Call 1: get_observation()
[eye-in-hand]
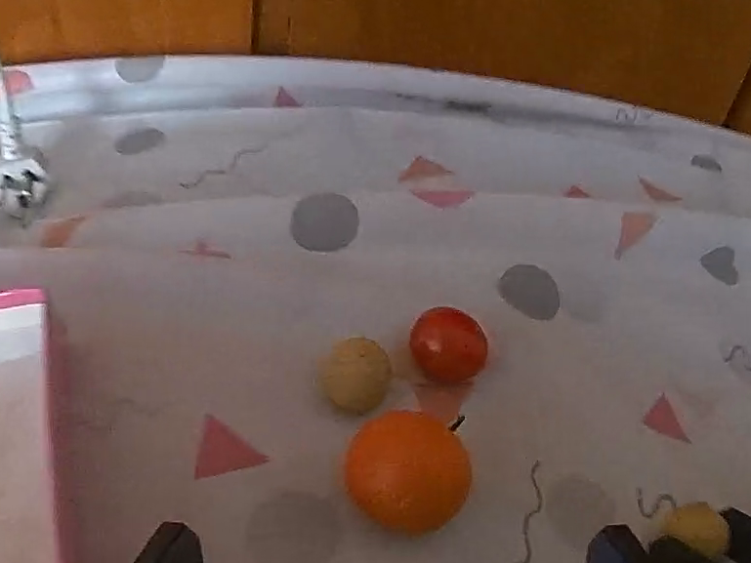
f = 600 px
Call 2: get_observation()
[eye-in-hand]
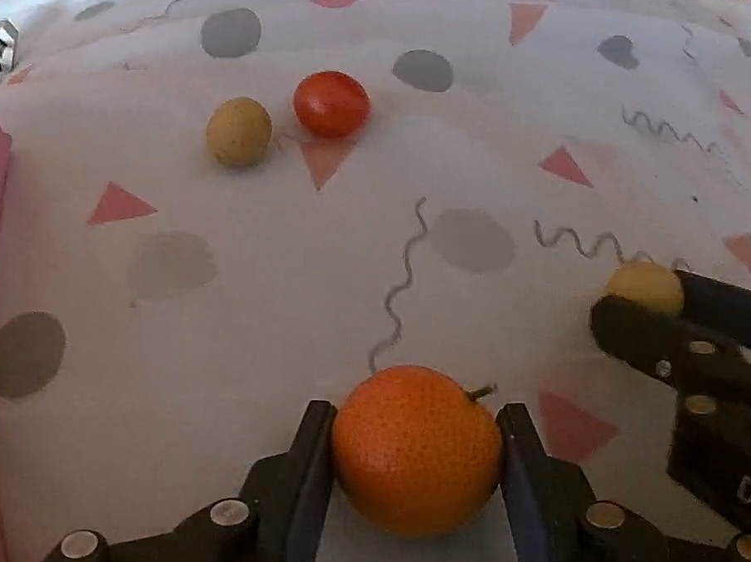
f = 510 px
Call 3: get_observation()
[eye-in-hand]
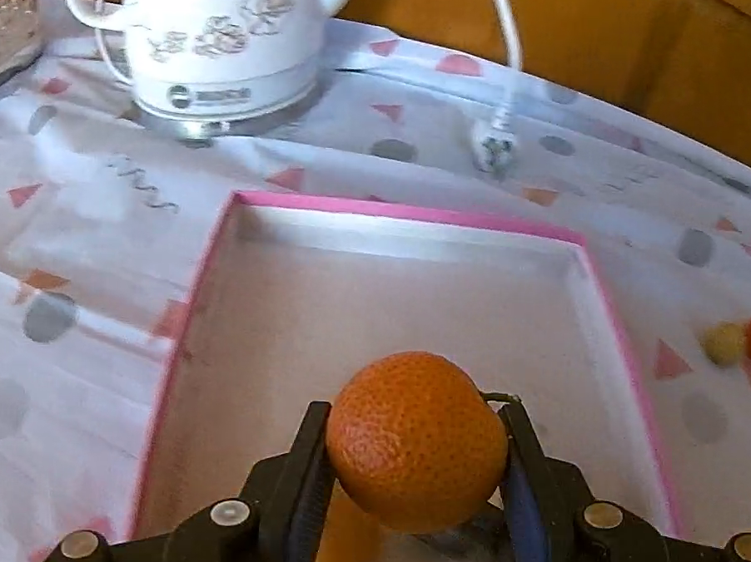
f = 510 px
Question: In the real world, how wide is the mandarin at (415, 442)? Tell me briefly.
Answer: 3.4 centimetres wide.

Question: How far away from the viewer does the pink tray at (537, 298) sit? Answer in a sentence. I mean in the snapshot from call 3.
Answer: The pink tray at (537, 298) sits about 26.2 centimetres away.

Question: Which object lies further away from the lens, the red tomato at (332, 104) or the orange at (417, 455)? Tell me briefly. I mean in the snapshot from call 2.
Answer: Farther: the red tomato

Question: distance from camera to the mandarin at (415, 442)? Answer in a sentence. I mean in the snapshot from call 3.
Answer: That's 9.0 centimetres.

